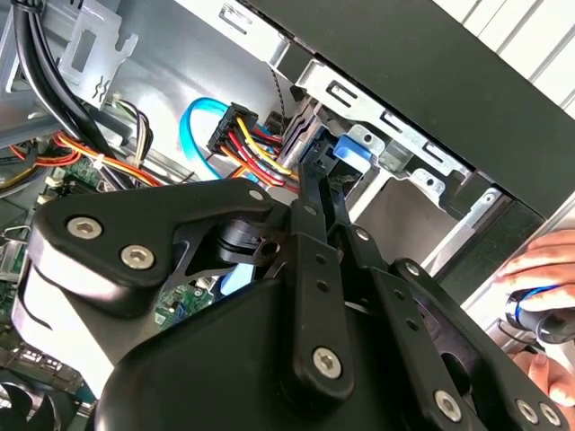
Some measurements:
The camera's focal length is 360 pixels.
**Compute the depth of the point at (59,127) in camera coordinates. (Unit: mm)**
Around 266 mm

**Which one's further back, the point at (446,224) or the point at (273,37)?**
The point at (446,224)

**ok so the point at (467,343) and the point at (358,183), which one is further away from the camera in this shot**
The point at (358,183)

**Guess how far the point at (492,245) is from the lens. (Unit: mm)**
Around 155 mm

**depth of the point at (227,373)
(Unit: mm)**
Around 61 mm

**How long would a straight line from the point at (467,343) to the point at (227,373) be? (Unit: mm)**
Around 68 mm

